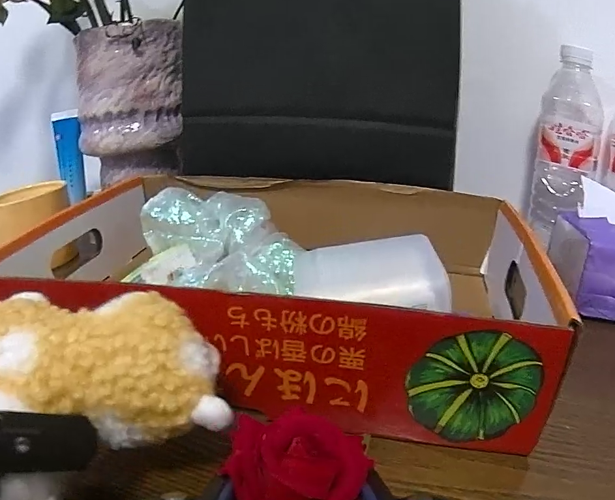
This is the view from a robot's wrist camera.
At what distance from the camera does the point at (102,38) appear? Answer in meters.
0.452 meters
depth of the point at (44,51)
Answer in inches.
24.9 inches
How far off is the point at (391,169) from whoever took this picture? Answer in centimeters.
40.9 centimeters
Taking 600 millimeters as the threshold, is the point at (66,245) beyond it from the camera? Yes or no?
no
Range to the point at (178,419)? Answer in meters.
0.152 meters
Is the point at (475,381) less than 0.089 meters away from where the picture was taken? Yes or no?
no
